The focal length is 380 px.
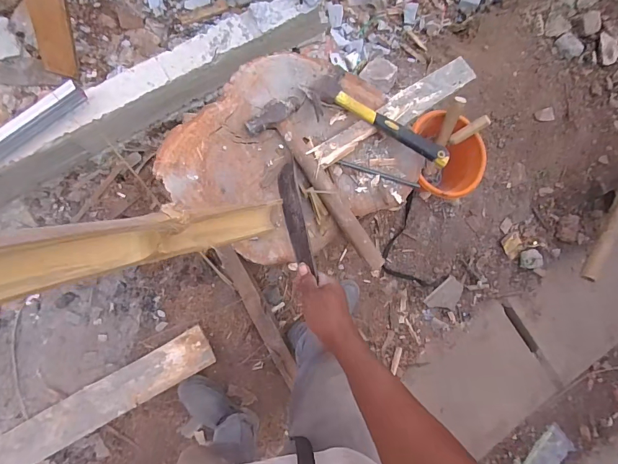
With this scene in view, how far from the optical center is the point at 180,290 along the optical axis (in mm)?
1137

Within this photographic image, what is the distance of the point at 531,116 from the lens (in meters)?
1.249

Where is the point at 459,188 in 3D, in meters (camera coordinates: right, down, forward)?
(0.442, -0.129, 1.103)

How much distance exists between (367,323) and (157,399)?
681 mm

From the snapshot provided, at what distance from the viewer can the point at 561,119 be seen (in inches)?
49.47

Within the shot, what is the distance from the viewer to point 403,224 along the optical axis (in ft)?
4.058

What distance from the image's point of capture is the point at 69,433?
40.33 inches

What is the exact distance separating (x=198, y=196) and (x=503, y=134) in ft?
3.576

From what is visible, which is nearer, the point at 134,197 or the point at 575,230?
the point at 134,197

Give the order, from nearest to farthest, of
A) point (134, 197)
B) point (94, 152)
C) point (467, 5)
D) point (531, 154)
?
point (94, 152) → point (134, 197) → point (531, 154) → point (467, 5)

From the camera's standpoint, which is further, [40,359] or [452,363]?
[452,363]

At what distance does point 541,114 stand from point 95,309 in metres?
1.524

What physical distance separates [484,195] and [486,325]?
463 mm

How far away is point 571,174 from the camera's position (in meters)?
1.306

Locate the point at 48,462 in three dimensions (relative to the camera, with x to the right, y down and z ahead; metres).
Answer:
(-0.727, 0.642, 1.045)

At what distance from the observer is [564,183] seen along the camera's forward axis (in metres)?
1.301

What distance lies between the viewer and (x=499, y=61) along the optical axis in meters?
1.241

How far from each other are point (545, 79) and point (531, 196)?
15.33 inches

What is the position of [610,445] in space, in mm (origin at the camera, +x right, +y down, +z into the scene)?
(1041, 739, 1297)

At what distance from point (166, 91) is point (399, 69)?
2.545 feet

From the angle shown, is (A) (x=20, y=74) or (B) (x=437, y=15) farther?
(B) (x=437, y=15)

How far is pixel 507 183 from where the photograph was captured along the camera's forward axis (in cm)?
128.3

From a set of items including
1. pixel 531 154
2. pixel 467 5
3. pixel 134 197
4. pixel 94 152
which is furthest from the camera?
pixel 467 5
